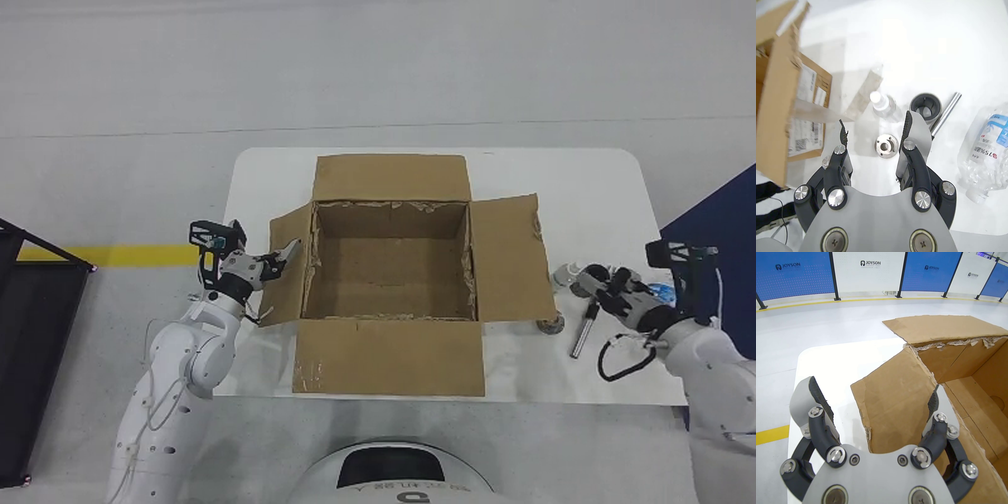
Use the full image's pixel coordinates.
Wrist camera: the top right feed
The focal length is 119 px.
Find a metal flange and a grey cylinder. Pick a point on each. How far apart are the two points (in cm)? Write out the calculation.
Metal flange: at (886, 145), depth ~ 27.9 cm
Grey cylinder: at (927, 106), depth ~ 22.0 cm
Difference across the image ~ 11.3 cm
Depth difference = 27.9 - 22.0 = 5.9 cm
Straight-line distance = sqrt(difference across the image**2 + depth difference**2) = sqrt(11.3**2 + 5.9**2) = 12.7 cm
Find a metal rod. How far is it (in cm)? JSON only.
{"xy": [946, 114], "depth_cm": 23.9}
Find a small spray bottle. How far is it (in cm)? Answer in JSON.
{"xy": [883, 105], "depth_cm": 17.0}
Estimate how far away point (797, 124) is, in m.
0.26
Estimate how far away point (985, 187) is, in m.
0.18
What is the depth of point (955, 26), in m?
0.26
